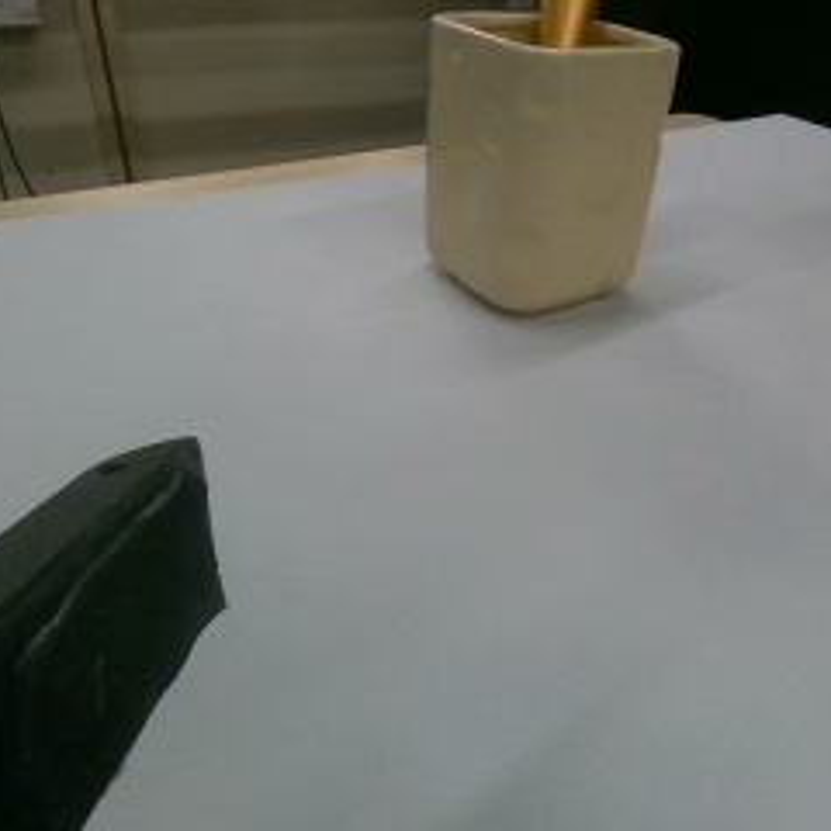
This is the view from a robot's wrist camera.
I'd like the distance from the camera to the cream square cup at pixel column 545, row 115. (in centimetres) approx. 27.3 centimetres
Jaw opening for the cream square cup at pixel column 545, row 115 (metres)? approx. 0.097 metres
